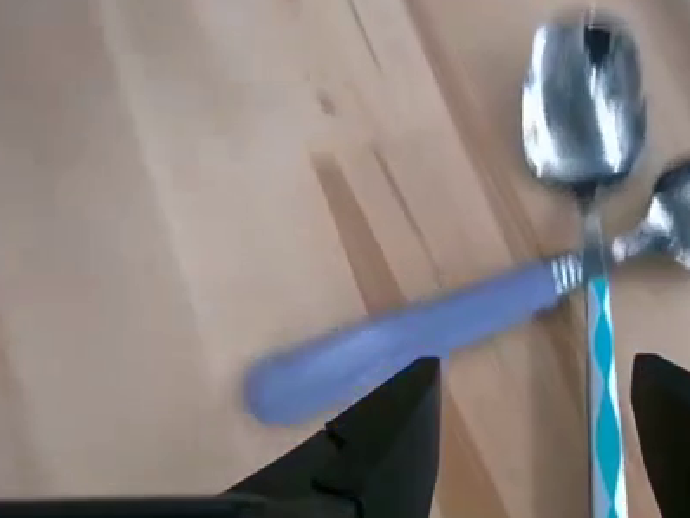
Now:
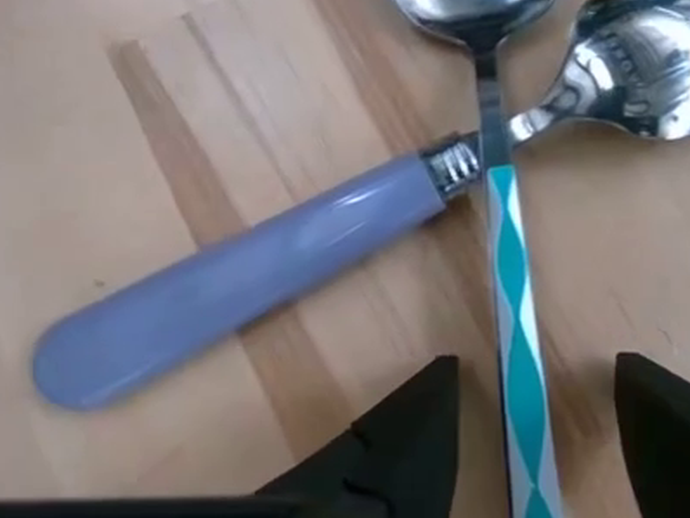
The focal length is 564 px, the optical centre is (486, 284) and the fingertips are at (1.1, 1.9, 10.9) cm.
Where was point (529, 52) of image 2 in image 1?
[618, 199]
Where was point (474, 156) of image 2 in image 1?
[579, 269]
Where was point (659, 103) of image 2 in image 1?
out of view
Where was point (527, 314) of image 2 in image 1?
[614, 388]
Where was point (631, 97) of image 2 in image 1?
[685, 238]
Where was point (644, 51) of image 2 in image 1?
out of view
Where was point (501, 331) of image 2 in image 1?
[593, 397]
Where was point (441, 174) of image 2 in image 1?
[556, 278]
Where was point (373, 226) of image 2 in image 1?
[505, 313]
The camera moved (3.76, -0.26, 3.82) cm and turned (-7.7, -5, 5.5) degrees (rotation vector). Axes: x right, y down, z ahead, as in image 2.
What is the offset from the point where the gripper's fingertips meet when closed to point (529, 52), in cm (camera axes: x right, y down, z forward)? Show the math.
Same point in image 1: (618, 199)
Lens distortion: small
Corrected for the turn = (618, 199) rotated by (7.7, 5, -5.5) degrees = (663, 101)
Disparity in x = 663 - 529 = 134 px
Pixels from centre = 663 - 486 = 177 px
Depth = (focal length * move right - pixels from centre * move ahead) / disparity = (564 * 3.76 - 177 * 3.82) / 134 = (2120.64 - 676.14) / 134 = 1444.5 / 134 = 10.8 cm
Right of the camera = (x - centre x) * depth / focal length = (529 - 486) * 10.8 / 564 = 0.8 cm
Down from the camera = (y - centre y) * depth / focal length = (52 - 284) * 10.8 / 564 = -4.4 cm
From the fingertips = (right, down, depth) - fingertips = (0.8, -4.4, 10.8) - (1.1, 1.9, 10.9) = (-0.3, -6.3, -0.1) cm
Would the fingertips close on that exact spot? no
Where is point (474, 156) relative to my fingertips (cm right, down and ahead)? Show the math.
Same point in image 1: (579, 269)
Lens distortion: small
Corrected for the turn = (579, 269) rotated by (7.7, 5, -5.5) degrees = (626, 180)
Disparity in x = 626 - 474 = 152 px
Pixels from centre = 626 - 486 = 140 px
Depth = (focal length * move right - pixels from centre * move ahead) / disparity = (564 * 3.76 - 140 * 3.82) / 152 = (2120.64 - 534.8) / 152 = 1585.84 / 152 = 10.4 cm
Right of the camera = (x - centre x) * depth / focal length = (474 - 486) * 10.4 / 564 = -0.2 cm
Down from the camera = (y - centre y) * depth / focal length = (156 - 284) * 10.4 / 564 = -2.4 cm
From the fingertips = (right, down, depth) - fingertips = (-0.2, -2.4, 10.4) - (1.1, 1.9, 10.9) = (-1.3, -4.3, -0.5) cm
Would the fingertips close on that exact spot? no
